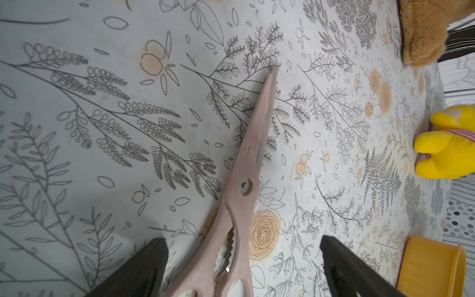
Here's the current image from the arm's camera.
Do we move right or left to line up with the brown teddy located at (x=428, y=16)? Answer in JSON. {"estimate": "right"}
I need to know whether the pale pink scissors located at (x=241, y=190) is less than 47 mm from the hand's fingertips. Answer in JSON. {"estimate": true}
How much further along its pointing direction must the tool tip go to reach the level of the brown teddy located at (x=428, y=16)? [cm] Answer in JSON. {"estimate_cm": 22.1}
